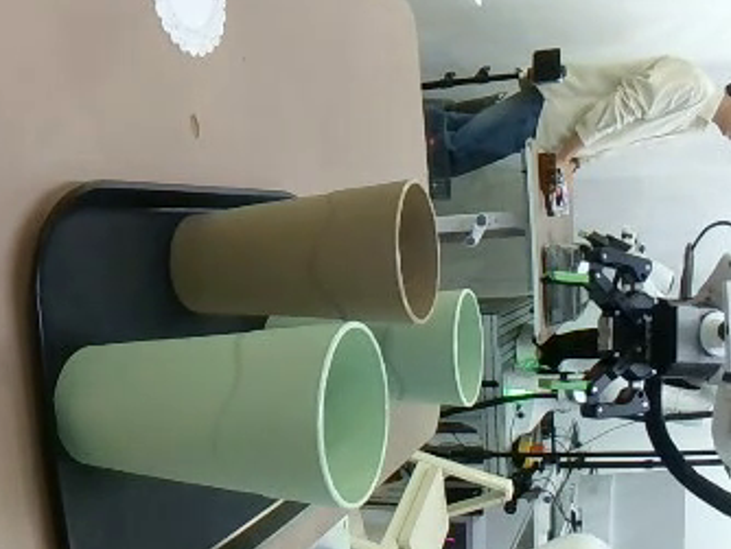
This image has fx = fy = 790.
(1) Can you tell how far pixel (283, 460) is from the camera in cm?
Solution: 31.6 centimeters
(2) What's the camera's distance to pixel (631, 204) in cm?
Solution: 319.5 centimeters
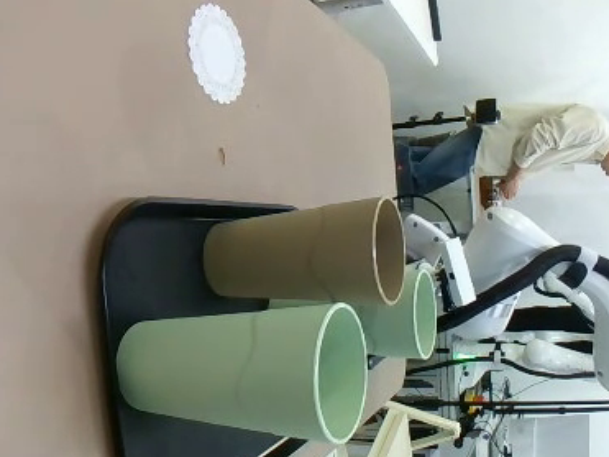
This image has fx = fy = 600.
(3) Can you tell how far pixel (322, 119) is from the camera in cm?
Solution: 82.3 centimeters
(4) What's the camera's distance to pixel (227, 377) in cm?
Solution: 33.0 centimeters
